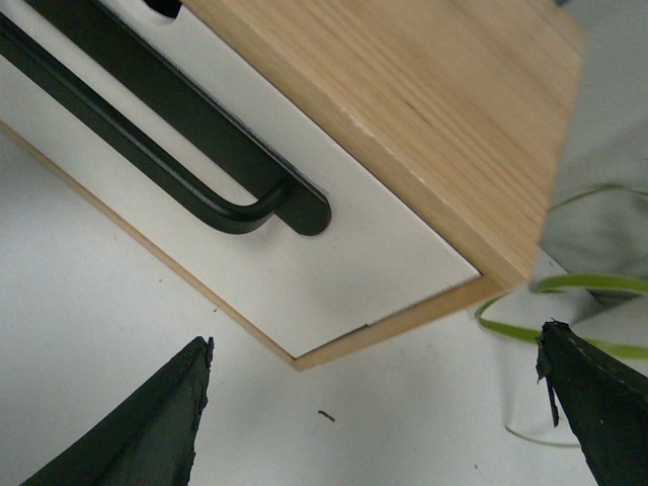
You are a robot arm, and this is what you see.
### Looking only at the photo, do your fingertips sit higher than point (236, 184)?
nope

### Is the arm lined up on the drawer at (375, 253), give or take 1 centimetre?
nope

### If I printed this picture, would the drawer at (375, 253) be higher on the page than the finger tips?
yep

